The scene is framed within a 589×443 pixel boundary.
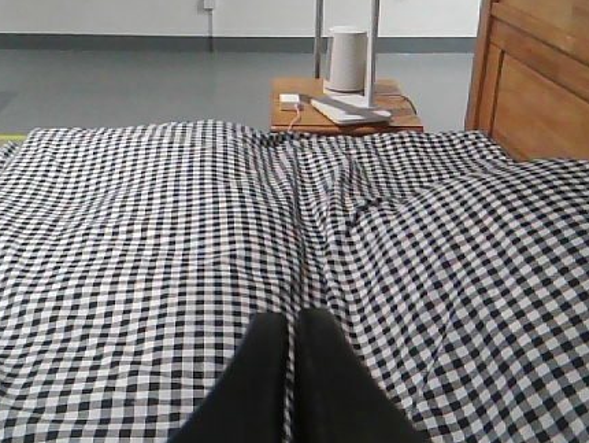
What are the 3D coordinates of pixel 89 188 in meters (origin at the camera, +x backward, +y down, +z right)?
(-1.163, -0.057, -0.350)

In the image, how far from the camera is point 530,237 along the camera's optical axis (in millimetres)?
793

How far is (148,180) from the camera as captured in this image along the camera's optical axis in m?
1.162

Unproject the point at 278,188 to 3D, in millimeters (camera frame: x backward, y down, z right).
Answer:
(-1198, -58, -27)

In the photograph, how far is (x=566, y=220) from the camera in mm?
795

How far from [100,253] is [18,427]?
1.103ft

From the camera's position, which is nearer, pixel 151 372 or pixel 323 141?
pixel 151 372

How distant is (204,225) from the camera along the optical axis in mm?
991

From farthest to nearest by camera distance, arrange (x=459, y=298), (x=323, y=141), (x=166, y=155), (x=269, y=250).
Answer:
(x=323, y=141)
(x=166, y=155)
(x=269, y=250)
(x=459, y=298)

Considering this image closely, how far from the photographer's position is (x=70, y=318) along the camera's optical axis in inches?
31.02

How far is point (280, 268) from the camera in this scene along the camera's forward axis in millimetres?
914

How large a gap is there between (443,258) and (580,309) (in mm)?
194

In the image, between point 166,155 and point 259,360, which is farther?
point 166,155

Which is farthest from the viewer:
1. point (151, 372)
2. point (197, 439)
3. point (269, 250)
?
point (269, 250)

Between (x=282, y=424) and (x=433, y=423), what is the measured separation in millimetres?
651

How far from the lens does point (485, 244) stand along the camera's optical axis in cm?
82.1

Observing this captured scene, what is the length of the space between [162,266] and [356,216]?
0.333m

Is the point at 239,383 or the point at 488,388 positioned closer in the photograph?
the point at 239,383

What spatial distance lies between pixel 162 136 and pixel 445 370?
82.4 cm

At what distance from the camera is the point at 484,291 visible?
2.528ft

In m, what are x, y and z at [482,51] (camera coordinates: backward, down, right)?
(-1.527, -0.385, 0.427)

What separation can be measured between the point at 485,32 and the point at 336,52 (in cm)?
50.2

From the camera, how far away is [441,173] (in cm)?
130.6
